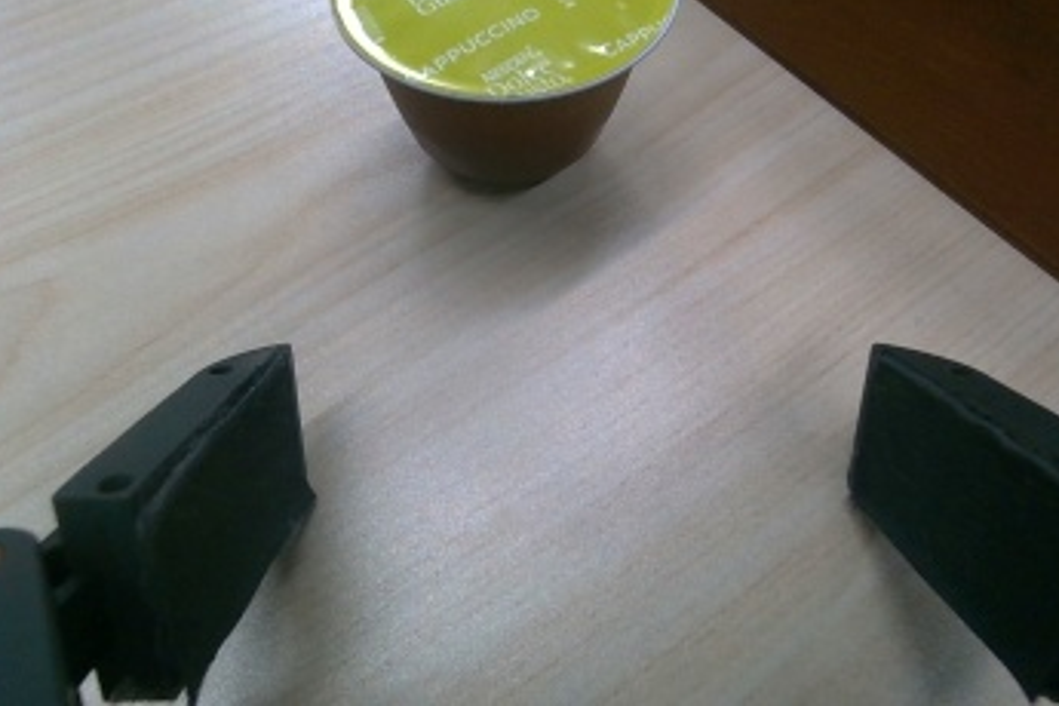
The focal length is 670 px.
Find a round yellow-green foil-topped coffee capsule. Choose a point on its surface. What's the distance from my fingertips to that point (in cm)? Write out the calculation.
Where the fingertips would meet: at (566, 382), depth ≈ 11.4 cm
Round yellow-green foil-topped coffee capsule: at (480, 35), depth ≈ 9.7 cm
Ahead = object depth − fingertip depth = 9.7 − 11.4 = -1.7 cm
Right of the fingertips ≈ -1.4 cm
Down from the fingertips ≈ -5.2 cm
Distance = √(ahead² + right² + down²) = √((-1.7)² + (-1.4)² + (-5.2)²) = 5.6 cm
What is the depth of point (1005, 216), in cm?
12.1
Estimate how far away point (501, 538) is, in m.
0.10
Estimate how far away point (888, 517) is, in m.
0.09
